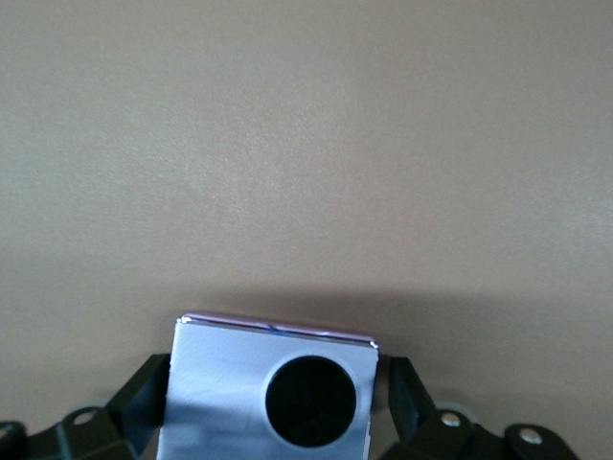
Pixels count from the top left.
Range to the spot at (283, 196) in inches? 6.0
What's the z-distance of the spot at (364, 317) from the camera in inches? 6.0
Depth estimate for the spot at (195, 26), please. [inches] 6.1
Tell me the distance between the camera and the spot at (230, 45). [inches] 6.1
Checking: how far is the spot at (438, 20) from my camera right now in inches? 6.2
